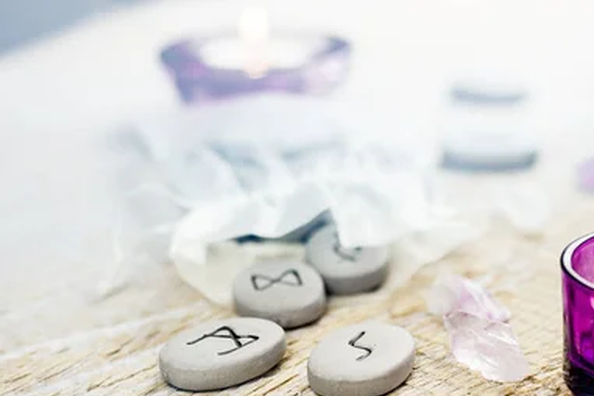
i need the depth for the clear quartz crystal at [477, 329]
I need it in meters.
Around 0.460 meters.
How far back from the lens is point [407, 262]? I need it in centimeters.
Around 51.7 centimeters.
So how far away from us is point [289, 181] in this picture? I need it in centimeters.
Around 53.9 centimeters.
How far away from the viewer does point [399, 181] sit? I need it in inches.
Around 21.5 inches.
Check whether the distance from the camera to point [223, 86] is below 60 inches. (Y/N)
Y.
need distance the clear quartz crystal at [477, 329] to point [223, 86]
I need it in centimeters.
Around 20.1 centimeters.
